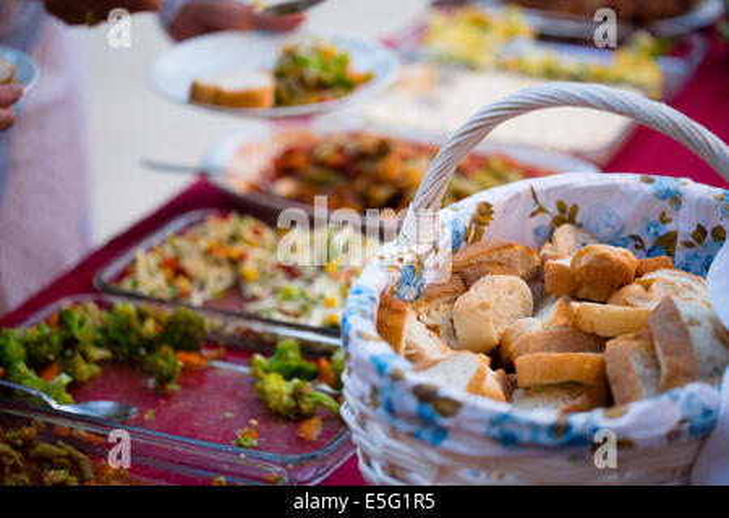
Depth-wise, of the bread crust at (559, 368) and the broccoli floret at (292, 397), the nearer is the bread crust.
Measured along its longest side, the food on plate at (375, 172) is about 308 mm.
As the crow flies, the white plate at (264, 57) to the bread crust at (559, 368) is 607 mm.
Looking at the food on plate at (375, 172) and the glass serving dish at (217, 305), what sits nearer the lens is the glass serving dish.
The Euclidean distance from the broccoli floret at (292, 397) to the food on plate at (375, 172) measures 435 mm.
